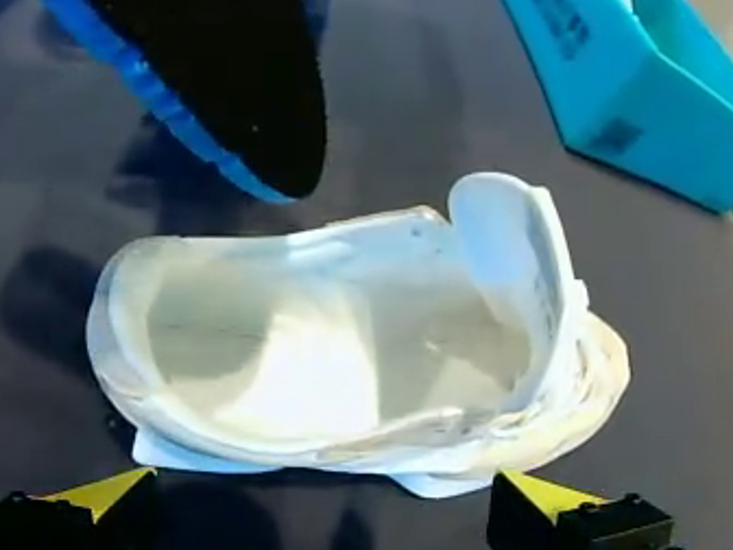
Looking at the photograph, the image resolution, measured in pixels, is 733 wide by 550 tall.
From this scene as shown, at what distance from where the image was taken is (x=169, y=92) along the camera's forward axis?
0.052 m

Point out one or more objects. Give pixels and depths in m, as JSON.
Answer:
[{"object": "shoe", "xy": [341, 354], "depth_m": 0.190}]

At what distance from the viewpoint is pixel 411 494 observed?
0.231m

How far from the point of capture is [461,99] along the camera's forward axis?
1.270 feet

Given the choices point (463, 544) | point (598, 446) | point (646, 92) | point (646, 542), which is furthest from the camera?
point (646, 92)

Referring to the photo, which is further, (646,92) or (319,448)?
(646,92)

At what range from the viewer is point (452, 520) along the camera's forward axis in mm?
231

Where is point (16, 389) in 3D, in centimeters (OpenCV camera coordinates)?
(-18.9, 5.9, 19.0)

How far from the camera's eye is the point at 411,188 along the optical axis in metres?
0.322

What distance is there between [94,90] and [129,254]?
252mm

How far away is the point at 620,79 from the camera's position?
0.330 m

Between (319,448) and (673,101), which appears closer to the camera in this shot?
(319,448)

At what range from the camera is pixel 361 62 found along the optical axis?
1.220 ft

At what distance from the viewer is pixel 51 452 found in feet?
0.603

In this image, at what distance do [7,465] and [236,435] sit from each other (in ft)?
0.509

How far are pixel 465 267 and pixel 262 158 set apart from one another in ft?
0.343

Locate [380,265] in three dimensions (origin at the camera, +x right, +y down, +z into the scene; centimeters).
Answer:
(0.6, -0.4, 18.0)

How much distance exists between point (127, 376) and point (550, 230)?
0.419 ft
